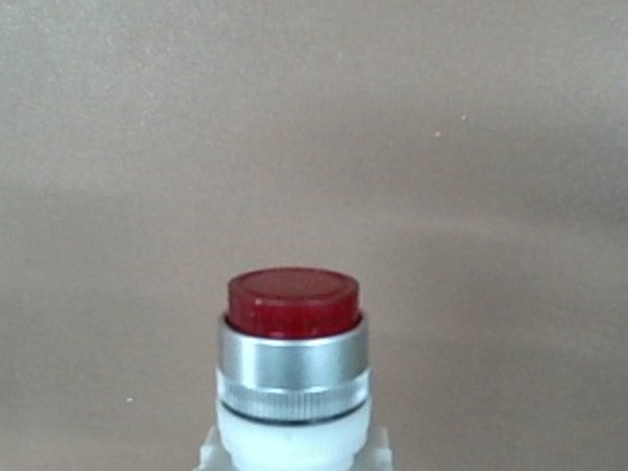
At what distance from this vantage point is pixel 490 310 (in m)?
0.262

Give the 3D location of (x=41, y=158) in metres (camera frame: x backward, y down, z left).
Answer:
(-0.255, -0.025, 0.087)

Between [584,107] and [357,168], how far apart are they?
2.96 inches

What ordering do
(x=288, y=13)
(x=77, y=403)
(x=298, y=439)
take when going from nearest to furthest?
(x=298, y=439)
(x=288, y=13)
(x=77, y=403)

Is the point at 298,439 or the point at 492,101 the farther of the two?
the point at 492,101

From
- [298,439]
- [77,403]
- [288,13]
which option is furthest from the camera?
[77,403]

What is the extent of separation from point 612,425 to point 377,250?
0.106 m

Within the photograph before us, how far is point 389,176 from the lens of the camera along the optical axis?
0.834 feet

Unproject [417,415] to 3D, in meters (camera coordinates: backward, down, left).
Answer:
(-0.269, 0.063, -0.036)

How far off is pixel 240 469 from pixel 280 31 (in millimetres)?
150

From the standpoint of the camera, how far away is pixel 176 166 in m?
0.255

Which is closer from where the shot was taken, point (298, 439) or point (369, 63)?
point (298, 439)

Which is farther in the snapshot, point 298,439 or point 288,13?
point 288,13

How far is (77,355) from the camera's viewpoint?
10.52 inches

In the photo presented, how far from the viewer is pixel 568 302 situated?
0.857 ft

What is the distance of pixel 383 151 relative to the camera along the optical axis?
0.829 ft

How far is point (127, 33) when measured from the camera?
0.811 feet

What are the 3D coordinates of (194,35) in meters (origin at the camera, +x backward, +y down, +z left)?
(-0.247, -0.062, 0.037)

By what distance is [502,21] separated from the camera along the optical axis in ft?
0.802

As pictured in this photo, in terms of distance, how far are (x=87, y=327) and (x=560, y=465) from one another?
0.173 m

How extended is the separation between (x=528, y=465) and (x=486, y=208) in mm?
95

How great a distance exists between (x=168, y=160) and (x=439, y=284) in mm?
98

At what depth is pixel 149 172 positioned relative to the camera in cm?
25.5
